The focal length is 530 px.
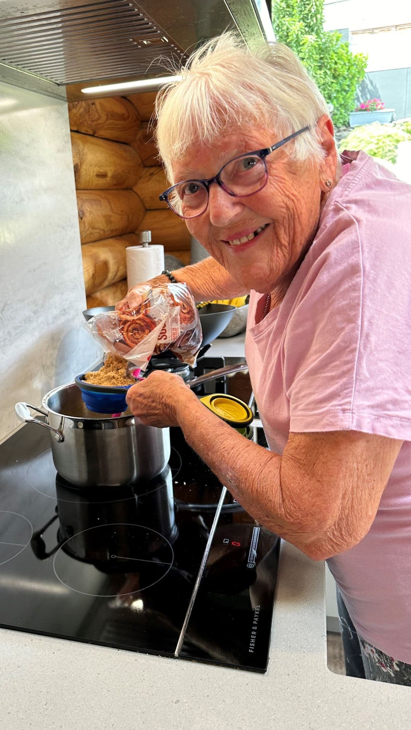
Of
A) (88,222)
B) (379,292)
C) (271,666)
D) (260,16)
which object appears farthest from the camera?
(88,222)

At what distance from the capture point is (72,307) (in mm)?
1641

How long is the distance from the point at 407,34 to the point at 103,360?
7.07ft

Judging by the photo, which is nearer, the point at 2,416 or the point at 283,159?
the point at 283,159

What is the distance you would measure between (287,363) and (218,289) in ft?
2.05

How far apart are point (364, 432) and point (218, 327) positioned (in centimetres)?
107

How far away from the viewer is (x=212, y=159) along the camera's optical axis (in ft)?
2.21

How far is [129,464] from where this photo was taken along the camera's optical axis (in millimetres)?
1096

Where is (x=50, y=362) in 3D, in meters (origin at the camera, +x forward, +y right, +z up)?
(1.52, -0.44, 0.01)

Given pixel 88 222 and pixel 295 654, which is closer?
pixel 295 654

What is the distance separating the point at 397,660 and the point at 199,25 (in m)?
1.18

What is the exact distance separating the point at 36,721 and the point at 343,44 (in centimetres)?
262

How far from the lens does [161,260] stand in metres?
2.00

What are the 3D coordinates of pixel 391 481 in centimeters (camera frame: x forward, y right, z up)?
(70, 24, -15)

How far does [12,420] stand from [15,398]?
0.07m

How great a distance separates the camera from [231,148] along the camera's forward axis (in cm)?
66

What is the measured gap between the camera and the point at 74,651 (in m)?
0.72

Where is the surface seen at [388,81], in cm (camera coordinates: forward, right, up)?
(240, 82, 127)

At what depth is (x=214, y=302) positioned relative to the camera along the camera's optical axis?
206cm

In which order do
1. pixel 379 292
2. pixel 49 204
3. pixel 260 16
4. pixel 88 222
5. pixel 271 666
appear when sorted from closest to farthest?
pixel 379 292 → pixel 271 666 → pixel 260 16 → pixel 49 204 → pixel 88 222

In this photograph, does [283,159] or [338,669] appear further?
[338,669]

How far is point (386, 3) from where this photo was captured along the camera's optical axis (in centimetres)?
229

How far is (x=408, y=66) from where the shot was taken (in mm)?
2387
